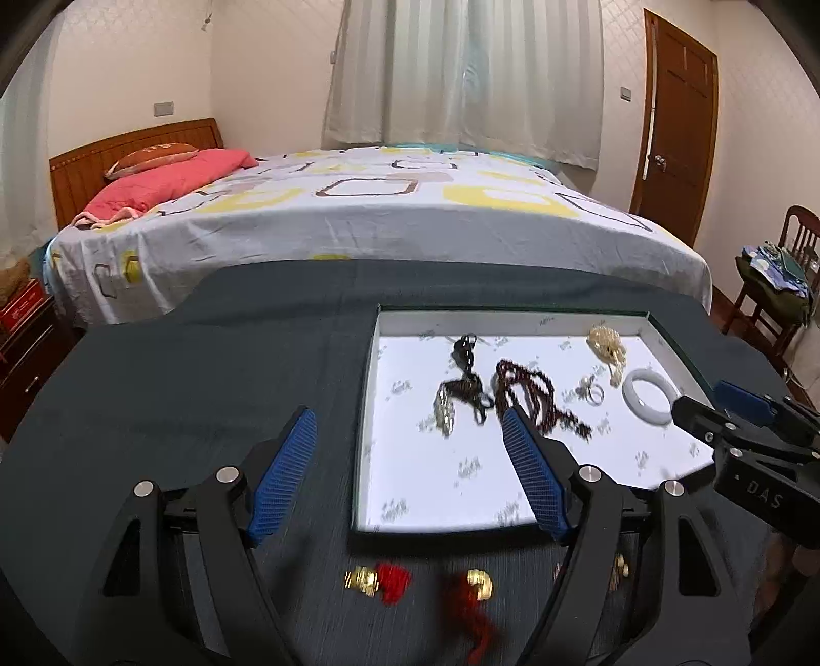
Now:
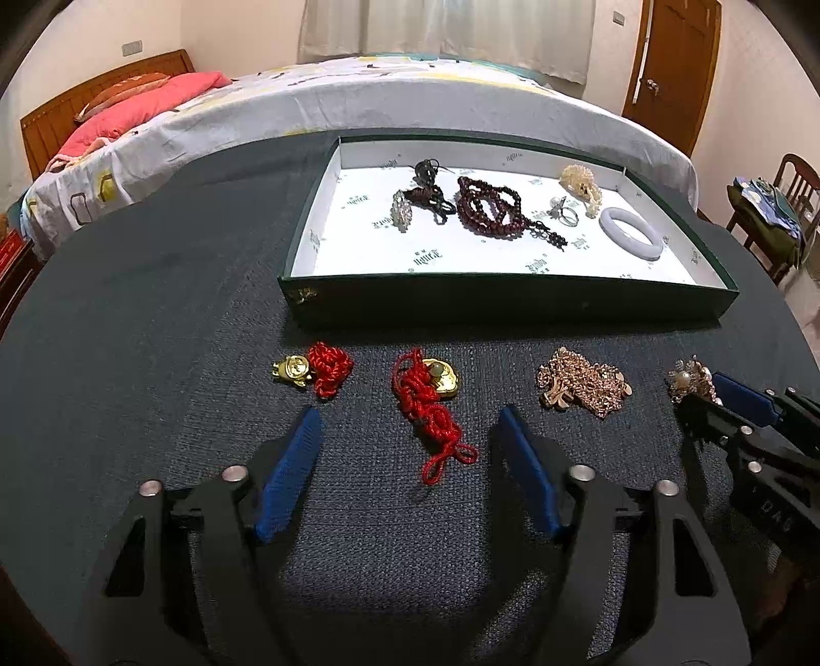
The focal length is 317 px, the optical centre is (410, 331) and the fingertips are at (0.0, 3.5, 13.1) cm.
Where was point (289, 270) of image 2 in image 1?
[357, 511]
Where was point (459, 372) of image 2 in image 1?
[495, 577]
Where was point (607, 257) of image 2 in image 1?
[627, 436]
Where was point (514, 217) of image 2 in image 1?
[547, 413]
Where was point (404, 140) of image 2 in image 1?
[442, 310]
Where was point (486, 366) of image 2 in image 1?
[516, 570]
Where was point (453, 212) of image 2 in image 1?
[491, 407]
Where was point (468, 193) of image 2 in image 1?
[504, 381]
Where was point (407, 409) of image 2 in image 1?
[453, 614]
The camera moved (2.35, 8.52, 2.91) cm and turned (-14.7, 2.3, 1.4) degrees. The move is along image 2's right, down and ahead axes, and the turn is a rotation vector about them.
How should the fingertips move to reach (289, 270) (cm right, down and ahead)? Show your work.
Match in image 1: (357, 511)
Lens distortion: too large to triangulate
Estimated depth ≈ 13.7 cm
Right of the camera ≈ -5.6 cm
Down from the camera ≈ -2.8 cm
From the fingertips = (right, down, depth) - fingertips = (-5.6, -2.8, 13.7) - (0.0, 3.5, 13.1) = (-5.6, -6.3, 0.6) cm
Would the fingertips close on that exact spot? no
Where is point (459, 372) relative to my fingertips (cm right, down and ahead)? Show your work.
Match in image 1: (495, 577)
Lens distortion: too large to triangulate
Estimated depth ≈ 14.3 cm
Right of the camera = (x - centre x) × depth / focal length = (459 - 410) × 14.3 / 317 = 2.2 cm
Down from the camera = (y - centre y) × depth / focal length = (372 - 331) × 14.3 / 317 = 1.8 cm
From the fingertips = (right, down, depth) - fingertips = (2.2, 1.8, 14.3) - (0.0, 3.5, 13.1) = (2.2, -1.7, 1.2) cm
Would the fingertips close on that exact spot? no
